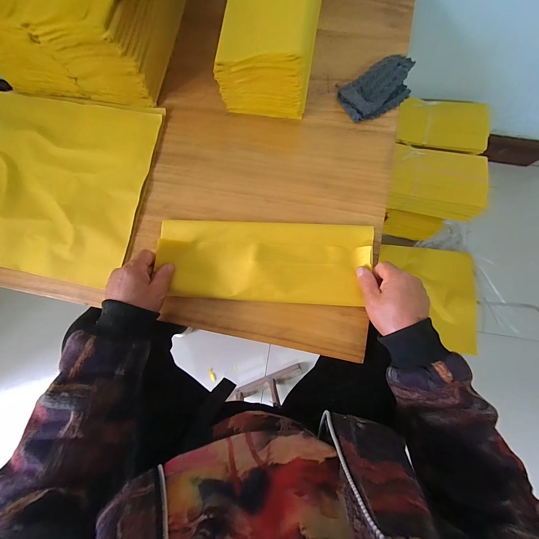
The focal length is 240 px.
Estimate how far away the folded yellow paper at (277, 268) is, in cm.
35.9
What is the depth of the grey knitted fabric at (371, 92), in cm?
39.2
